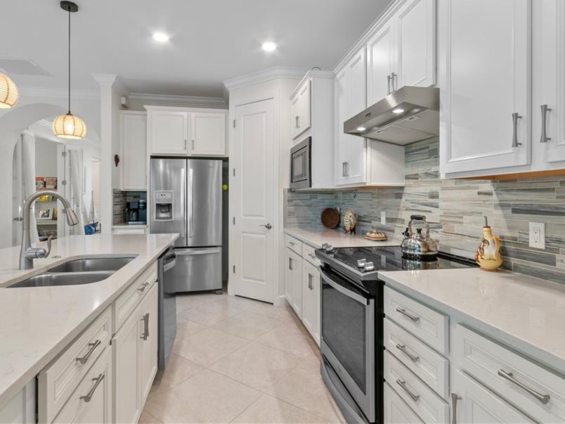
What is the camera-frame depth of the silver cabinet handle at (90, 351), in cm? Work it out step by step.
Edges: (99, 339), (79, 363)
Actual size across the line of sight ≈ 9.8 cm
Apparent size = √((99 − 79)² + (363 − 339)²) = 31 px
Focal length ≈ 300 px
Depth = focal length × actual size / apparent size = 300 × 9.8 / 31 = 94.8 cm
